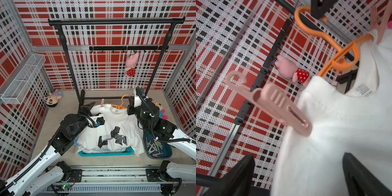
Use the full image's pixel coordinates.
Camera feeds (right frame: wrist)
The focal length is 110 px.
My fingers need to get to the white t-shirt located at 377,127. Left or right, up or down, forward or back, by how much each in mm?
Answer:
right by 86, up by 7, forward by 30
